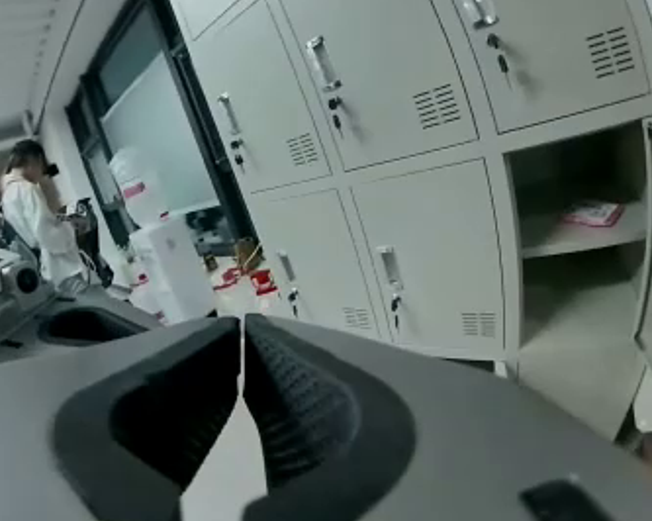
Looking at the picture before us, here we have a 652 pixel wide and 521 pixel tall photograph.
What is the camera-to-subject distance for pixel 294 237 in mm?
824

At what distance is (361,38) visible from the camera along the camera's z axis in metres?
0.47

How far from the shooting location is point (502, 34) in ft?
1.26

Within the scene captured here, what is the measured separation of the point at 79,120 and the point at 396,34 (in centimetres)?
424.0

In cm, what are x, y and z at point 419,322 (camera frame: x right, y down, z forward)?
(23.3, 15.6, 78.3)

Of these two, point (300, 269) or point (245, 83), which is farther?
point (300, 269)

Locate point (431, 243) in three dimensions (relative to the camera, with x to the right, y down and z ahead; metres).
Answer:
(0.225, -0.029, 0.655)

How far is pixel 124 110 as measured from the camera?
215.0 cm

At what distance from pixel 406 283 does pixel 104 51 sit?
3340 millimetres

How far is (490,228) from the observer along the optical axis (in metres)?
0.58

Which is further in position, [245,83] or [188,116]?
[188,116]

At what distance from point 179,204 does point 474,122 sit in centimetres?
245.1

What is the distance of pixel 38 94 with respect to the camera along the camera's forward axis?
2.24m

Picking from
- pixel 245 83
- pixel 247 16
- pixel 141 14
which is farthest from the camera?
pixel 141 14

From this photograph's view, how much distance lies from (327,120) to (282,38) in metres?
0.21

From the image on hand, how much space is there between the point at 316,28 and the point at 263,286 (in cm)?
116.0

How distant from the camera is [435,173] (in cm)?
56.9

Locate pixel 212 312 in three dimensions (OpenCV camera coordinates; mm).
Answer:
(-738, 375, 1952)

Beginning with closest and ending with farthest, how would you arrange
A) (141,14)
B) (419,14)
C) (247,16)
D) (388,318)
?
1. (419,14)
2. (247,16)
3. (388,318)
4. (141,14)

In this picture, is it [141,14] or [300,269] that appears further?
[141,14]

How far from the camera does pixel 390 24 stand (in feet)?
1.45

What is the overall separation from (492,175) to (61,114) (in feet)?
15.57

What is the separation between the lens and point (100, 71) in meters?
2.15
